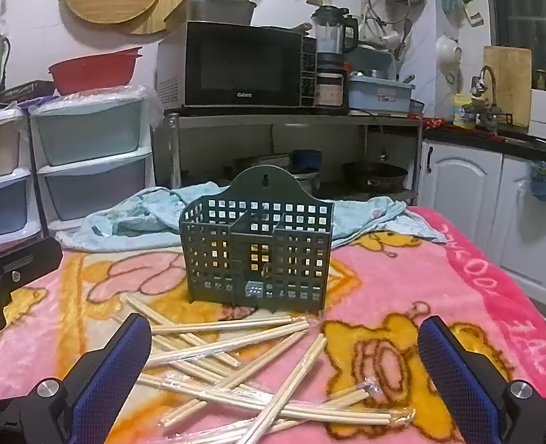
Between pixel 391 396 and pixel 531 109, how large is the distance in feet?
6.196

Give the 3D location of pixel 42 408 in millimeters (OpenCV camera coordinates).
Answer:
(-53, 42, 52)

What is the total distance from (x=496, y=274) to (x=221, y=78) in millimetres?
840

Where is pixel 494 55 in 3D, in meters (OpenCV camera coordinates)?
(1.273, -0.978, 1.422)

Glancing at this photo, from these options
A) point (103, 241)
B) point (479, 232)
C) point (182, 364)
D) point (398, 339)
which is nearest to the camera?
point (182, 364)

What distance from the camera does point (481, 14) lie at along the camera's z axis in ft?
4.640

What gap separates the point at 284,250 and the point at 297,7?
4.661ft

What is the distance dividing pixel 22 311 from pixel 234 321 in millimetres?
307

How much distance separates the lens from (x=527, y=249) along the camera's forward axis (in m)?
1.096

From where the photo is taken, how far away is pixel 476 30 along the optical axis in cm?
148.6

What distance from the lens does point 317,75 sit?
3.597ft

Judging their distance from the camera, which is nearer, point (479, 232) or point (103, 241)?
point (103, 241)

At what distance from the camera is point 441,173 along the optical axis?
55.72 inches

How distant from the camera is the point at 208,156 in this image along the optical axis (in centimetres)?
130.8

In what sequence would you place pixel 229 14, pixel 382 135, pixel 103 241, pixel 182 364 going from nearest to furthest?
pixel 182 364, pixel 103 241, pixel 229 14, pixel 382 135

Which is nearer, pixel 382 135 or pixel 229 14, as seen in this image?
pixel 229 14

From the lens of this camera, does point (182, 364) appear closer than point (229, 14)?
Yes

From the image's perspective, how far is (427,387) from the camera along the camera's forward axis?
10.16 inches

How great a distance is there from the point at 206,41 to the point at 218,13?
0.348ft

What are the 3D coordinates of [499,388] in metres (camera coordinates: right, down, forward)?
(0.058, 0.043, 0.062)

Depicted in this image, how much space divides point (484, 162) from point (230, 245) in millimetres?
1310

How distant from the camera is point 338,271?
19.11 inches

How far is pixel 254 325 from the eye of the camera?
13.97 inches
